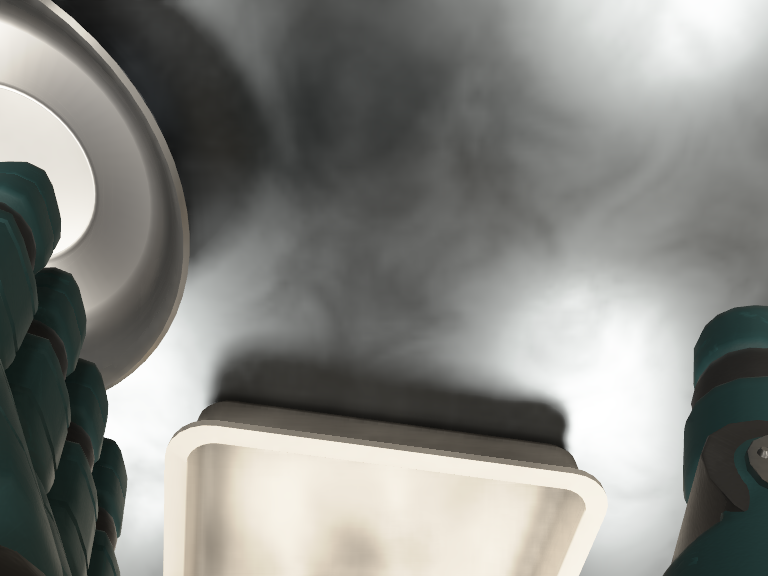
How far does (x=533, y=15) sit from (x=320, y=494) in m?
0.26

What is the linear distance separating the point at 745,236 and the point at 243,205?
0.22 meters

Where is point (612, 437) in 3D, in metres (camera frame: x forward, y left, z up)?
(0.332, -0.121, -0.079)

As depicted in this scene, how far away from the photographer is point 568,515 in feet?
1.08

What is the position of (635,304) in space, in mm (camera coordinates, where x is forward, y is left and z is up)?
(297, -119, -8)

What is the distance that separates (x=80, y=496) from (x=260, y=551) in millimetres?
251

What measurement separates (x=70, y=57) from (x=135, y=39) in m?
0.03

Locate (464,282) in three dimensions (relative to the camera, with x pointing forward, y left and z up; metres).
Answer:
(0.292, -0.037, 0.003)

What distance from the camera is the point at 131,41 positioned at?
9.70 inches

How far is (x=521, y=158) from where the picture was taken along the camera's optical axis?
0.27 meters

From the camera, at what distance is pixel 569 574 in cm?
33.0

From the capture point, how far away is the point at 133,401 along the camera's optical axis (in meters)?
0.32

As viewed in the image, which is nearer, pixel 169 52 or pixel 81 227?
pixel 169 52

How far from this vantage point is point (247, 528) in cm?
35.7

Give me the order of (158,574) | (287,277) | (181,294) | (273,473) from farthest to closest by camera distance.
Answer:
(158,574)
(273,473)
(287,277)
(181,294)

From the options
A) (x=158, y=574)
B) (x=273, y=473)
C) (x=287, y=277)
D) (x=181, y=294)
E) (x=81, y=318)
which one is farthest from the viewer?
(x=158, y=574)

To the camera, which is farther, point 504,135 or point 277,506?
point 277,506

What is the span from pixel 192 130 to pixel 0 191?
13.6 centimetres

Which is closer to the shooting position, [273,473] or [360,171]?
[360,171]

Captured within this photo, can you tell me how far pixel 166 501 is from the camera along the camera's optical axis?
1.013 ft

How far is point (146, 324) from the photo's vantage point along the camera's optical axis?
0.847 ft

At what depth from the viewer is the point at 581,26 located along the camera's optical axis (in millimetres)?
243

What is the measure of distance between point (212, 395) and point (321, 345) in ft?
0.21
